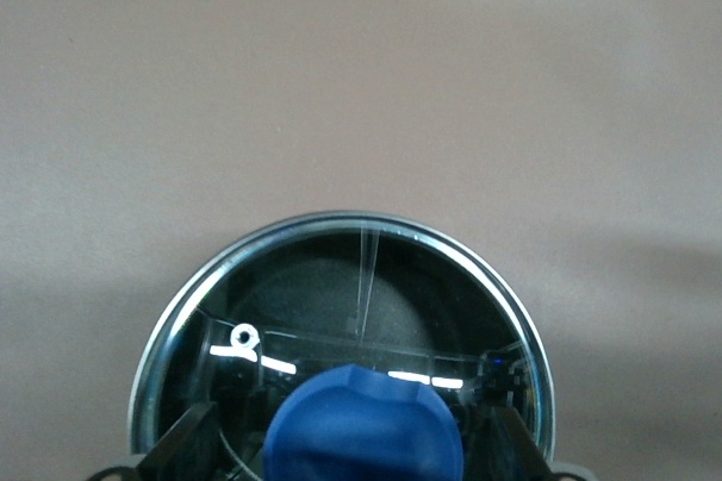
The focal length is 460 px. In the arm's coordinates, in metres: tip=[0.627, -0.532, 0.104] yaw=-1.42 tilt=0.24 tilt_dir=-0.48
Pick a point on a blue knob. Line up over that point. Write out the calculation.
Blue knob: at (361, 456)
Going straight down, the gripper lands at: (356, 433)
Gap right in the image ~ -0.001 m
Gap up in the image ~ 0.001 m
Image right, in the arm's axes = (cos(yaw), sin(yaw)) = (cos(-1.42), sin(-1.42)) = (0.150, -0.989)
Image up, in the arm's axes = (-sin(yaw), cos(yaw)) = (0.989, 0.150)
Move = gap right * image right + gap up * image up = -0.001 * (0.150, -0.989) + 0.001 * (0.989, 0.150) = (0.001, 0.001) m
New position = tip + move = (0.627, -0.532) + (0.001, 0.001) = (0.628, -0.531) m
Distance to move = sqrt(0.001**2 + 0.001**2) = 0.001 m
Already lined up (within 0.02 m)? 0.001 < 0.02, so yes
